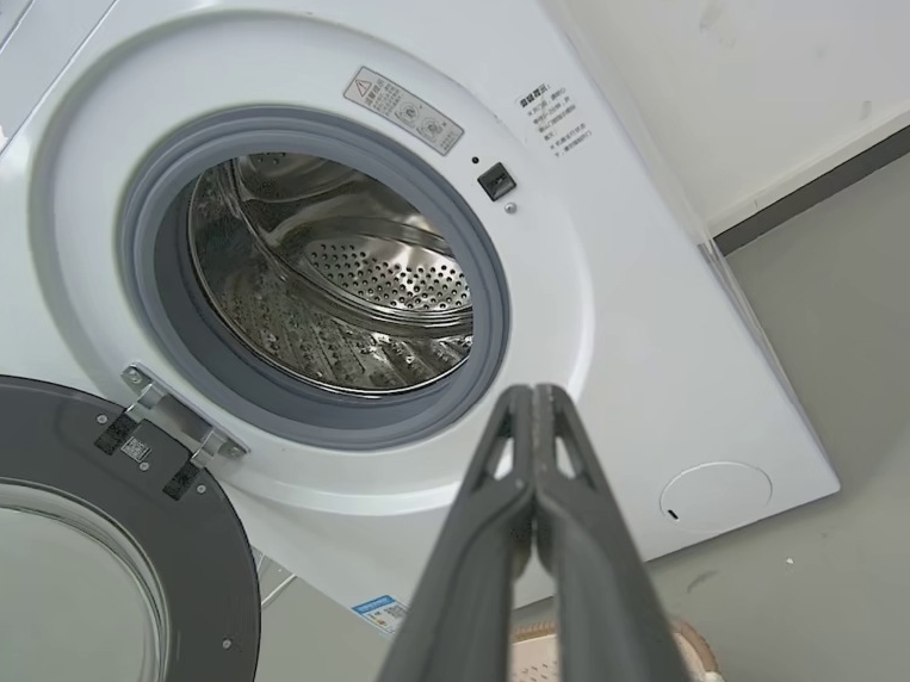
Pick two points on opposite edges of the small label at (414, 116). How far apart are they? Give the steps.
Physical size ≈ 8.2 cm
Edge pixels: (352, 80), (457, 141)
Size in pixels = √((457 − 352)² + (141 − 80)²) = 121 px
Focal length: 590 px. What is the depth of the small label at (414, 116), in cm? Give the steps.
Distance = focal length × physical size / size in pixels = 590 × 8.2 / 121 = 40.0 cm
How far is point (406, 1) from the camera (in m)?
0.36
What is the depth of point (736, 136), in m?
0.95
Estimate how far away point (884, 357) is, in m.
0.72
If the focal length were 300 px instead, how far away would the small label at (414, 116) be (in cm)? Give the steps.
Distance = focal length × physical size / size in pixels = 300 × 8.2 / 121 = 20.3 cm
